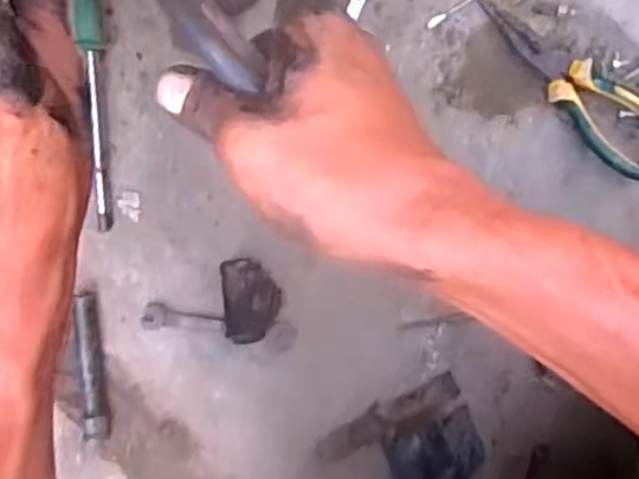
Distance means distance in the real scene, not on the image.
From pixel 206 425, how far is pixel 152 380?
62 mm

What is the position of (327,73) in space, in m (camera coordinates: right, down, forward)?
(0.003, -0.058, 0.279)

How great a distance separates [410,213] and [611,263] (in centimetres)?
6.9

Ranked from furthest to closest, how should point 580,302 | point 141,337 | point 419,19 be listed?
point 141,337 > point 419,19 > point 580,302

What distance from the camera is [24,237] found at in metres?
0.331

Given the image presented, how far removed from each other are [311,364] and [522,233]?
47.3 cm

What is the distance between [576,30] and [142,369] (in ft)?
1.557

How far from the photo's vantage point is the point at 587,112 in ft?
1.981

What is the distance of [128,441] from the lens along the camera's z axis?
756 mm

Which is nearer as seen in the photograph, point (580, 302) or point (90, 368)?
point (580, 302)

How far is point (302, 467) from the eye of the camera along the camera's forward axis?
729 millimetres

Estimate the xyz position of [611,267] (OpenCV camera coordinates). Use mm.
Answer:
(96, 9, 249)

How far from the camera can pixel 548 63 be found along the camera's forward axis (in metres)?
0.616

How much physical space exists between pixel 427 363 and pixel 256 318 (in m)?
0.151

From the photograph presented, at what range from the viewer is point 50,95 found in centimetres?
30.9

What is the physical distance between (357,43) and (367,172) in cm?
5.2

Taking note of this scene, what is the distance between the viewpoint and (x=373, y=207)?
0.885 feet

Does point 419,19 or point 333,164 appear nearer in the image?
point 333,164

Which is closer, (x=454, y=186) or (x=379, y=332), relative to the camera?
(x=454, y=186)

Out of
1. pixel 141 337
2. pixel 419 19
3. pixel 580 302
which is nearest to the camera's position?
pixel 580 302

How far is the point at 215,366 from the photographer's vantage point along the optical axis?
729mm

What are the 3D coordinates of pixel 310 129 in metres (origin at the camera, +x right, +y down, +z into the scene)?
(-0.002, -0.038, 0.273)

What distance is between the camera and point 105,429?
29.71 inches
